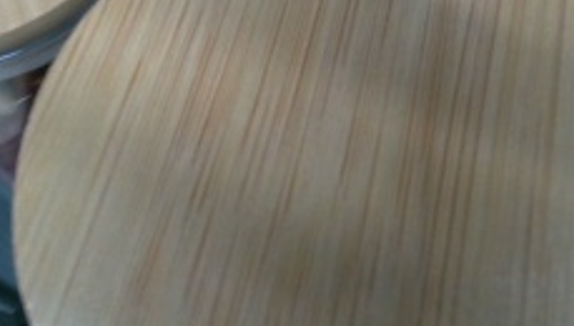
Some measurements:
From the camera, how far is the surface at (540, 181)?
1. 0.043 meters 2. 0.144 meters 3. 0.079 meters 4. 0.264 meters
1

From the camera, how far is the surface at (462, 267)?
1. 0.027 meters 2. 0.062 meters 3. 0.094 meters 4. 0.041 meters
4

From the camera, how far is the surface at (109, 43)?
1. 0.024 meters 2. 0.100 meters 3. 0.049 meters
3

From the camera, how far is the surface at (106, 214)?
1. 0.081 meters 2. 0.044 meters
2

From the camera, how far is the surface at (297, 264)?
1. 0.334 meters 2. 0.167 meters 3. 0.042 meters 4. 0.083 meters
3

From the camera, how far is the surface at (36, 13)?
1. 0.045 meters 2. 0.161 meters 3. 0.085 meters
3

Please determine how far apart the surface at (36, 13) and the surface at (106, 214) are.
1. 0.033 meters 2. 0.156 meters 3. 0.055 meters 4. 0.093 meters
3

